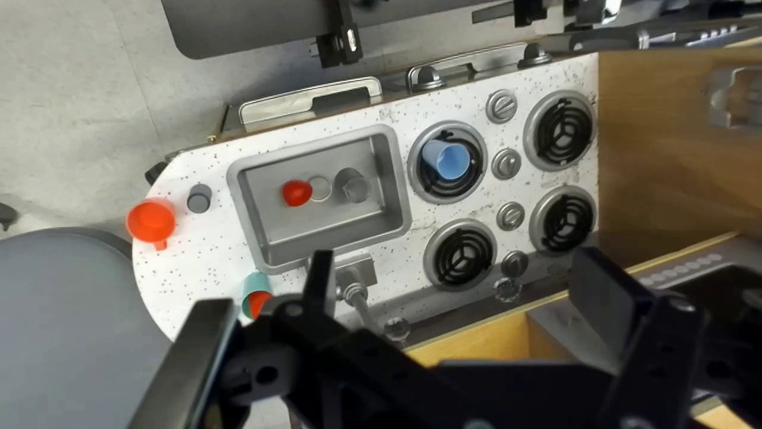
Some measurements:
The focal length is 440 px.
### Before I do anything, I need to know how wide the lighter blue cup at [445, 155] is. [cm]
4.8

### What's the distance to the lighter blue cup at [445, 155] from the camera position in cm?
58.8

